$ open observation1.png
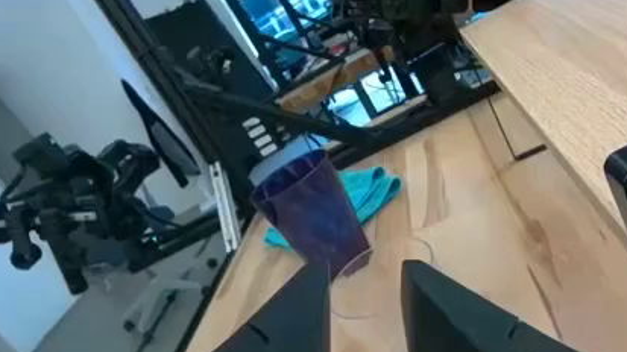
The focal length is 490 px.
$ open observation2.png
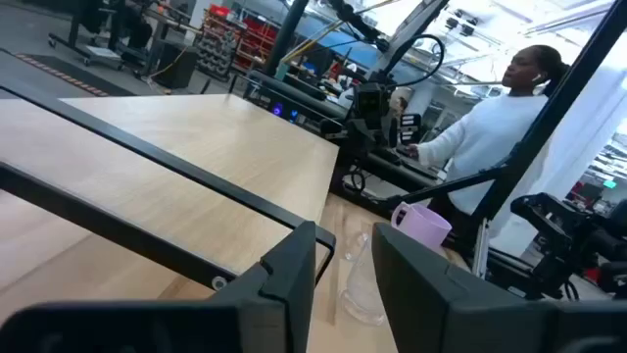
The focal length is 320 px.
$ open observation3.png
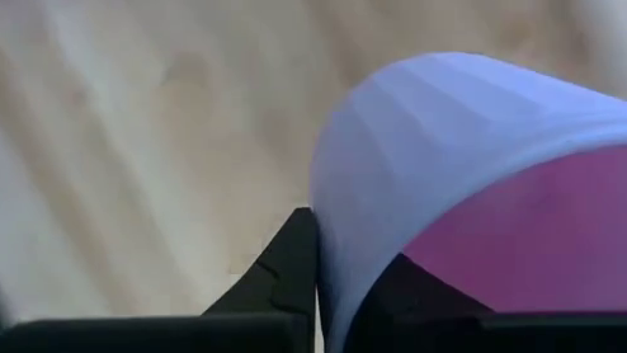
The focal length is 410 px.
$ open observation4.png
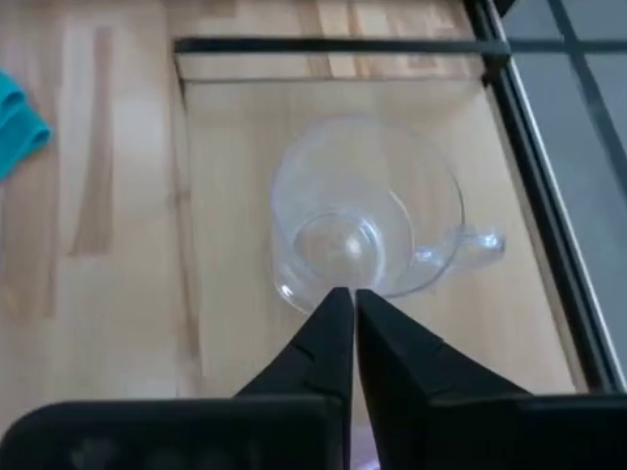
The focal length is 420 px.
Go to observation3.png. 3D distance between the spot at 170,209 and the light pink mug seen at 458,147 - 0.28 m
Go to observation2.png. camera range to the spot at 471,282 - 0.06 m
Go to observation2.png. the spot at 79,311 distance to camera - 0.03 m
